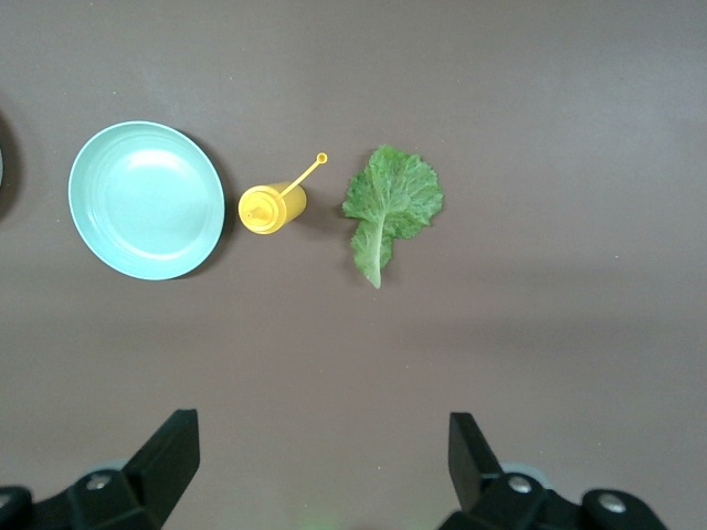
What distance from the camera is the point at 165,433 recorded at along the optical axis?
131 millimetres

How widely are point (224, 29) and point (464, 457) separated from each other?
0.548 m

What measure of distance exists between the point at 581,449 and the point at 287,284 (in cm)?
49.3

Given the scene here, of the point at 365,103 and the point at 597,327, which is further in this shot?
the point at 597,327

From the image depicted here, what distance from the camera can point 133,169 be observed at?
54.4cm

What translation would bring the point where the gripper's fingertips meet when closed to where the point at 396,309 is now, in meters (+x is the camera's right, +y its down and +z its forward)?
(0.065, -0.001, 0.419)

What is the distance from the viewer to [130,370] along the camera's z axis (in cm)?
61.6

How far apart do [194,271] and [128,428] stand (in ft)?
0.902

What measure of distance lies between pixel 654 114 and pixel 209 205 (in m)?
0.564

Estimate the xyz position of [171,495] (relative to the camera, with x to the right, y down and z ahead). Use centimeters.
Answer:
(-5.6, 6.9, 12.8)

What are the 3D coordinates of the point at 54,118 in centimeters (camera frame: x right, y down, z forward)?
(-38.4, -18.9, 53.8)

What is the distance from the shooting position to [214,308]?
59.0 centimetres

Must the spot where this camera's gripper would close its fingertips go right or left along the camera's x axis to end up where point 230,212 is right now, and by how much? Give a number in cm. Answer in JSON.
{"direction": "left", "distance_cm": 15.4}

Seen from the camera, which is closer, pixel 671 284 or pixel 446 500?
pixel 671 284

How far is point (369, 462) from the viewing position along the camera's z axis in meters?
0.638

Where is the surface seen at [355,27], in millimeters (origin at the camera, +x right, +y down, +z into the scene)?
(-1, -285, 504)

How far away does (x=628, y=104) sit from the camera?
515 mm

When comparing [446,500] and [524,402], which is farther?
[446,500]

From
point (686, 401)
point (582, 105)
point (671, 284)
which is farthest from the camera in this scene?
point (686, 401)

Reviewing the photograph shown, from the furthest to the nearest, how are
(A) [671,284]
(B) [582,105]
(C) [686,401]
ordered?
(C) [686,401] > (A) [671,284] > (B) [582,105]

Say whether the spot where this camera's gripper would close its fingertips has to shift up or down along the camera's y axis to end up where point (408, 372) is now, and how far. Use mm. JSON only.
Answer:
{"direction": "down", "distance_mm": 90}

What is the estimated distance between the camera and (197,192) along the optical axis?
54.8cm

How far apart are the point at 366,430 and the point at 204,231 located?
36.3 cm

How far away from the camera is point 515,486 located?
0.103m

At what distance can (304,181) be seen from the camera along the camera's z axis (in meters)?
0.548

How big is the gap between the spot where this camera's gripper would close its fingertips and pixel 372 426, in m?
0.494

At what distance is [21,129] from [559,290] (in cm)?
73.2
